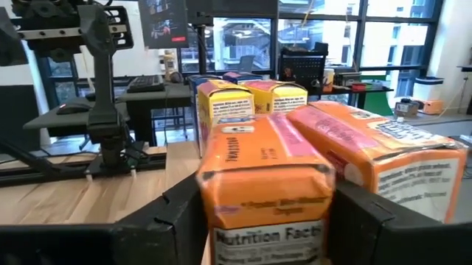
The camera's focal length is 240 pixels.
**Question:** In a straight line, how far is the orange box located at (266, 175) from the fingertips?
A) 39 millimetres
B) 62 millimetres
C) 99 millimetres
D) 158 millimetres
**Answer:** A)

